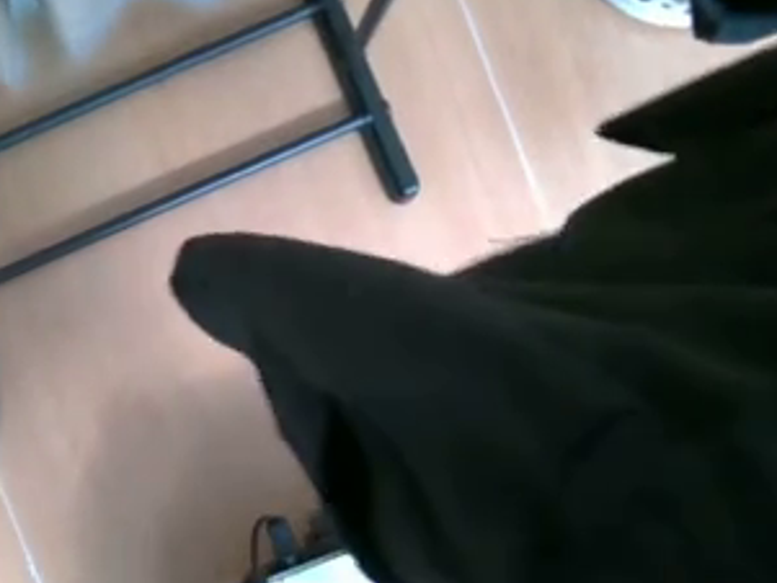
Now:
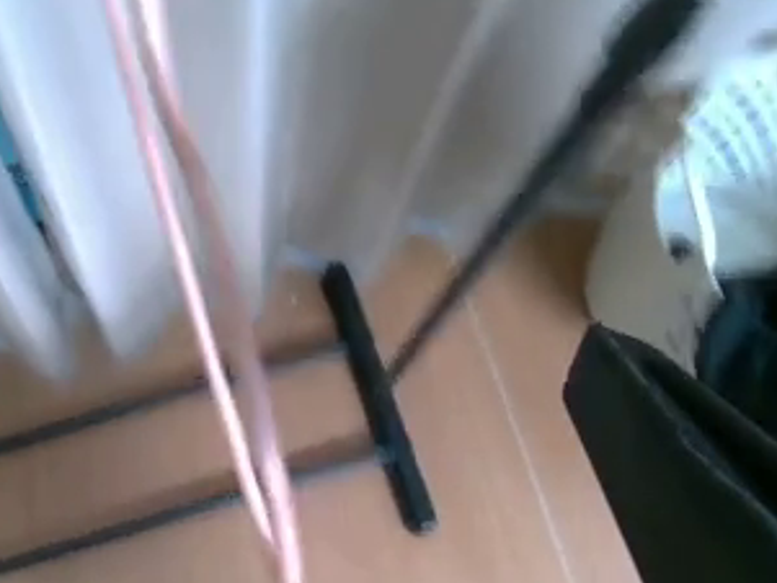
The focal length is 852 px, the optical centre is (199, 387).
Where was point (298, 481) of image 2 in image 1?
[272, 159]
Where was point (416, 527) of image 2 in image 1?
[399, 194]
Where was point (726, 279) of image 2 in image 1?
out of view
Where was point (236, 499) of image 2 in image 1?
[210, 185]
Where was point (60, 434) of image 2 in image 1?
[22, 140]
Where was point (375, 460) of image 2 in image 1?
[351, 127]
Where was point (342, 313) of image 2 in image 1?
out of view
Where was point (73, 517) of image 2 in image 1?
[49, 224]
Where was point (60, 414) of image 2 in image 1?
[18, 118]
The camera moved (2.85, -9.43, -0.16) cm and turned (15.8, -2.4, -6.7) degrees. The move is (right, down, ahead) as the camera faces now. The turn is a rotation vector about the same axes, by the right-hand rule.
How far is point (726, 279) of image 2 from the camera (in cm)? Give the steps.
Match in image 1: out of view, so can't triangulate
Depth by eye ≈ 89.2 cm
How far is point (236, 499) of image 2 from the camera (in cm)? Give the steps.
Match in image 1: (210, 185)
Lens distortion: small
Corrected for the turn = (210, 185) rotated by (-15.8, 2.4, 6.7) degrees = (254, 428)
Parallax in y = 428 - 499 = -71 px
Pixels from centre = 428 - 387 = 41 px
Depth = (focal length · move down - pixels from centre · move ahead) / parallax = (852 · (-9.43) - 41 · (-0.16)) / (-71) = (-8034.36 - (-6.56)) / (-71) = -8027.8 / (-71) = 113.1 cm
